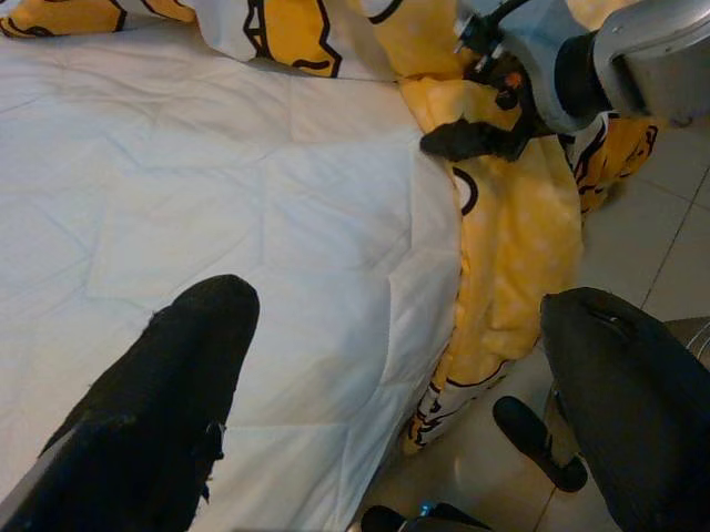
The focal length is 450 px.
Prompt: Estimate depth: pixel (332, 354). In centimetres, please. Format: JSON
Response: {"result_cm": 30.9}

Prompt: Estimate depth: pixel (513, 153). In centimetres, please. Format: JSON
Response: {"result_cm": 32.7}

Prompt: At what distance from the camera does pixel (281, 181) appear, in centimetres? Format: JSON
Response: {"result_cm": 35.6}

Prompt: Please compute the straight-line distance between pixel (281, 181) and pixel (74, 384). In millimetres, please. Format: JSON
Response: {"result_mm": 195}

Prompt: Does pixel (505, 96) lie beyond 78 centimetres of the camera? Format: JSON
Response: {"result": false}

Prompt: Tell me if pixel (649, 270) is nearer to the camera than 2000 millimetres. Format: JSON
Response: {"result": true}

